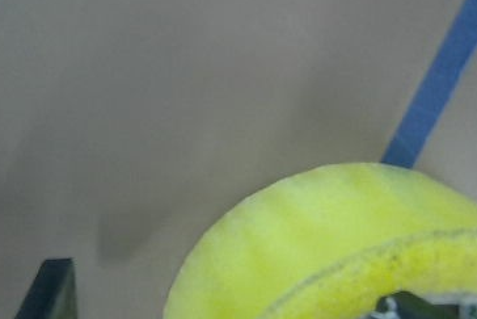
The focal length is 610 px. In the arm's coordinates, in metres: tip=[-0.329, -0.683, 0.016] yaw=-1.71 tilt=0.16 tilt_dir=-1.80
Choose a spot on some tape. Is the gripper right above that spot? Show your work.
Tape: pixel (286, 277)
Where the gripper would land: (226, 287)
Error right in the picture ≈ 0.007 m
Error up in the picture ≈ 0.015 m
Picture right, in the arm's axes = (cos(yaw), sin(yaw)) = (cos(-1.71), sin(-1.71)) = (-0.139, -0.990)
Picture up, in the arm's axes = (-sin(yaw), cos(yaw)) = (0.990, -0.139)
Move = error right × picture right + error up × picture up = 0.007 × (-0.139, -0.990) + 0.015 × (0.990, -0.139) = (0.014, -0.009) m
Goal = tip + move = (-0.329, -0.683) + (0.014, -0.009) = (-0.315, -0.692) m
Distance to move = √(0.014² + (-0.009)²) = 0.017 m
Lined up (within 0.02 m)? 0.017 < 0.02, so yes
